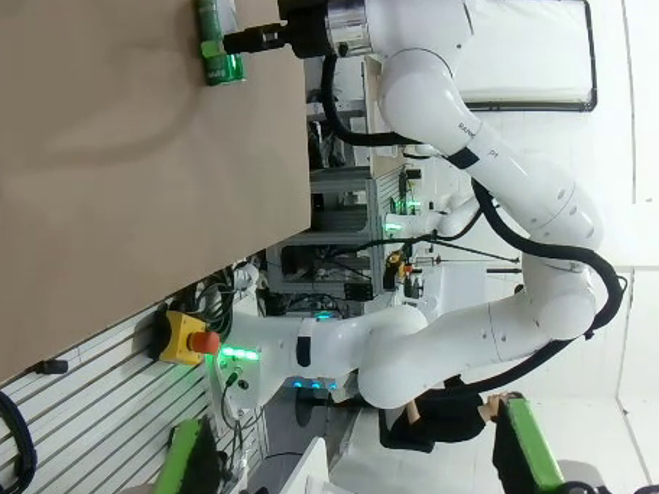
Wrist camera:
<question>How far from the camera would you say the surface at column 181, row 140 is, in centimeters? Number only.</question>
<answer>64.8</answer>
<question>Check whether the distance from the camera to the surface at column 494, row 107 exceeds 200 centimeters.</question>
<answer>yes</answer>
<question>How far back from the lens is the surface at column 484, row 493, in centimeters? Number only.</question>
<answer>327.8</answer>
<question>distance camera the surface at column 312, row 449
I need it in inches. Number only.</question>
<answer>47.7</answer>
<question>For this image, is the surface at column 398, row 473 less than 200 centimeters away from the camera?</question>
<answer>no</answer>
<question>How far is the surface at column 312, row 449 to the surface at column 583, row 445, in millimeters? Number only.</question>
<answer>3294</answer>
